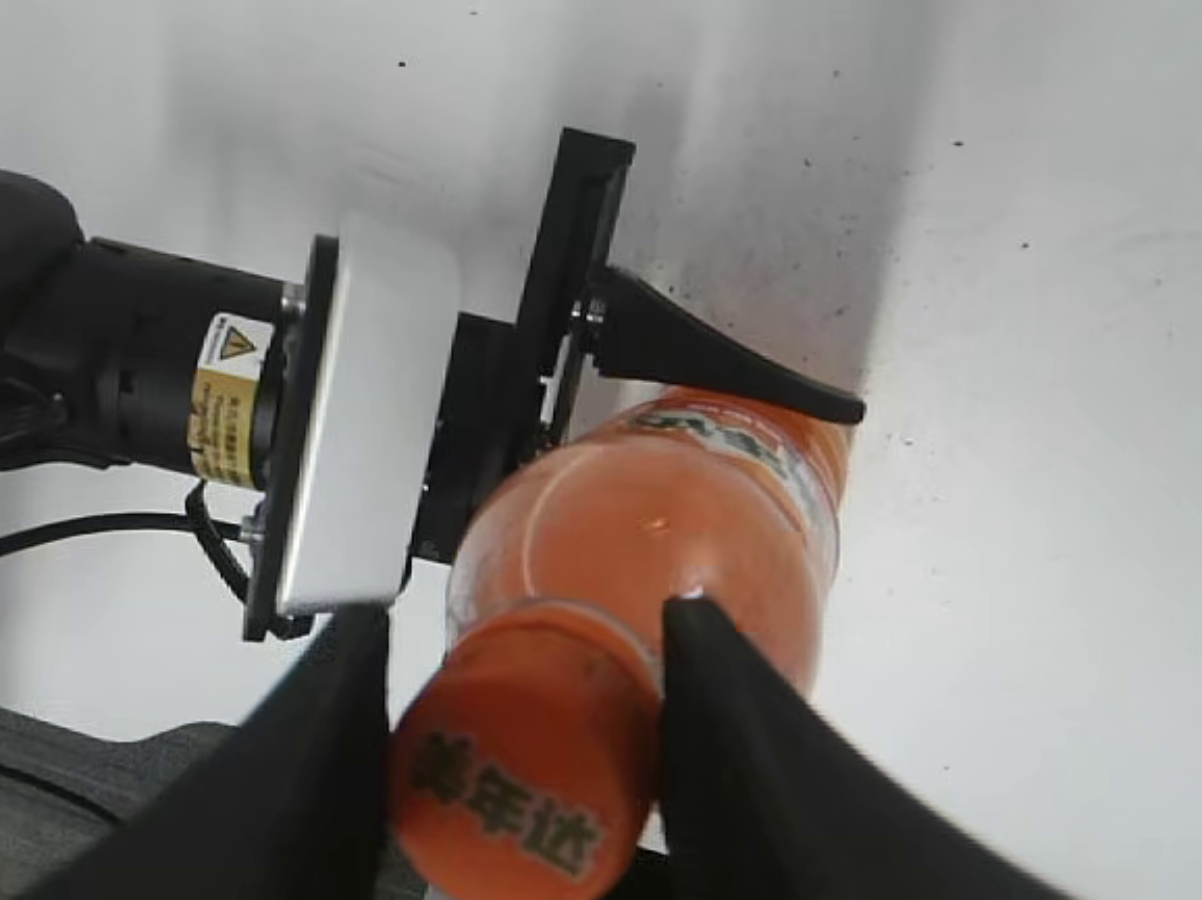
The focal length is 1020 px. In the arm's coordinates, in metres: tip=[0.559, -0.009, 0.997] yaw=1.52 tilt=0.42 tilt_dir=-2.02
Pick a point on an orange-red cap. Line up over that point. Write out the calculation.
Orange-red cap: at (523, 782)
Spot straight below the gripper: (530, 675)
Offset right in the image ≈ 0.004 m
Offset up in the image ≈ -0.004 m
Image right, in the arm's axes = (cos(yaw), sin(yaw)) = (cos(1.52), sin(1.52)) = (0.051, 0.999)
Image up, in the arm's axes = (-sin(yaw), cos(yaw)) = (-0.999, 0.051)
Move = offset right × image right + offset up × image up = 0.004 × (0.051, 0.999) + (-0.004) × (-0.999, 0.051) = (0.004, 0.004) m
Goal = tip + move = (0.559, -0.009) + (0.004, 0.004) = (0.563, -0.005) m
Distance to move = √(0.004² + 0.004²) = 0.006 m
Lined up before the move (within 0.02 m)? 0.006 < 0.02, so yes
